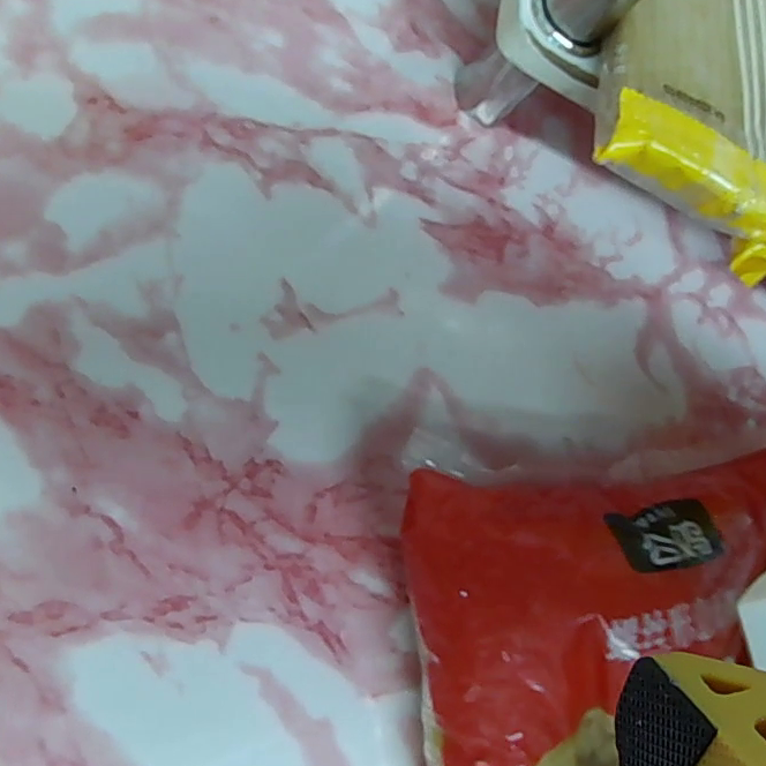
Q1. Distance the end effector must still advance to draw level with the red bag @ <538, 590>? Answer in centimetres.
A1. 9.7 centimetres

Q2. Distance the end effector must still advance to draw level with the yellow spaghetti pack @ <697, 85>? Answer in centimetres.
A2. 17.2 centimetres

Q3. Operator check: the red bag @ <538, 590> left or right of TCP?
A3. right

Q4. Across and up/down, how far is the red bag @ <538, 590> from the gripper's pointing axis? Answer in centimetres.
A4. right 8.3 centimetres; down 9.1 centimetres

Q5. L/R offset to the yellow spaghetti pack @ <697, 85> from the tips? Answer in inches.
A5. right 5.8 inches

